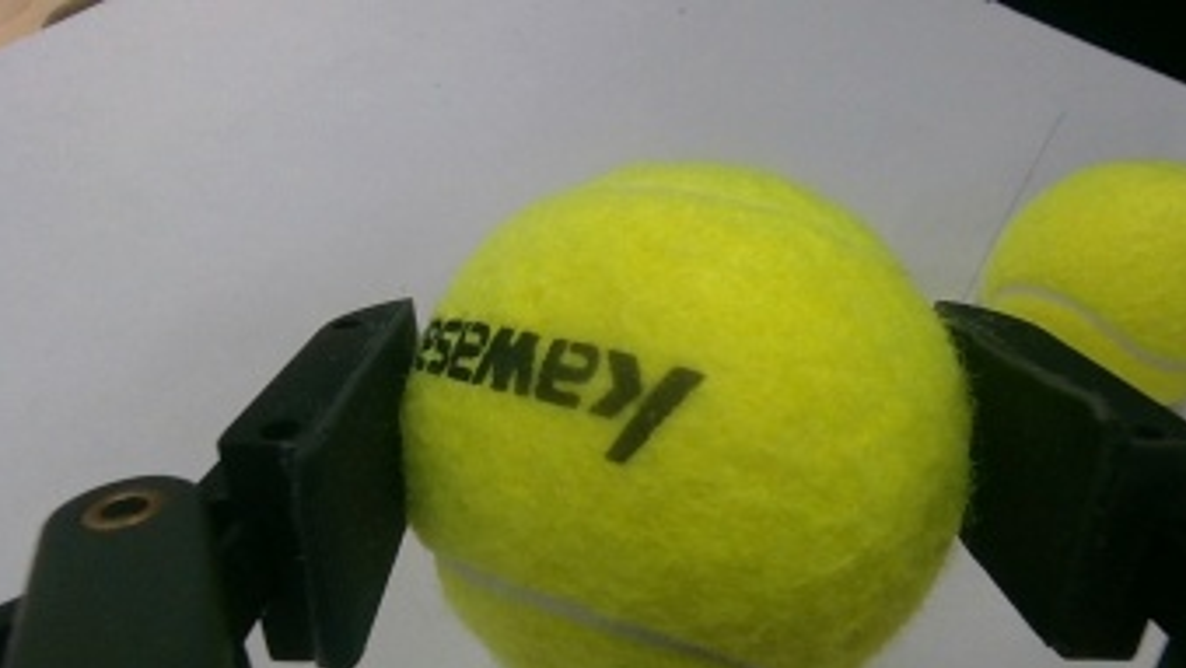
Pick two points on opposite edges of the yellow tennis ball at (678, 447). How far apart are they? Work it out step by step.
True size ≈ 6.6 cm
Edge pixels: (437, 562), (940, 323)
Apparent size = √((940 − 437)² + (562 − 323)²) = 557 px
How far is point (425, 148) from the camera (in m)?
0.246
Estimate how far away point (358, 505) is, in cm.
8.5
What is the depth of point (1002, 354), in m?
0.090
